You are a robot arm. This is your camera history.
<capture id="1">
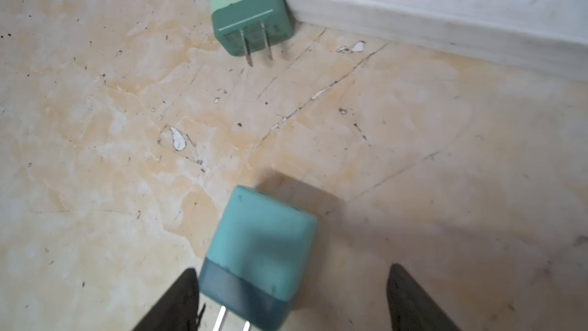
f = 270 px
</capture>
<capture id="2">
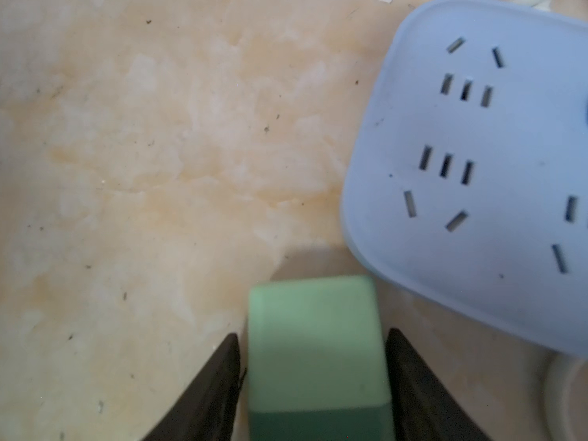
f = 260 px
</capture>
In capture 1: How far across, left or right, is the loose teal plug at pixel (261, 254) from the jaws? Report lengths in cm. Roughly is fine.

1cm left

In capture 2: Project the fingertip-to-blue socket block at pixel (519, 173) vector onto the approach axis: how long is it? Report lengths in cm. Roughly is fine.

Around 1cm

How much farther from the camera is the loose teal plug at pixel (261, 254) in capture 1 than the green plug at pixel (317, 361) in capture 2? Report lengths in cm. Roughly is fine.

4cm

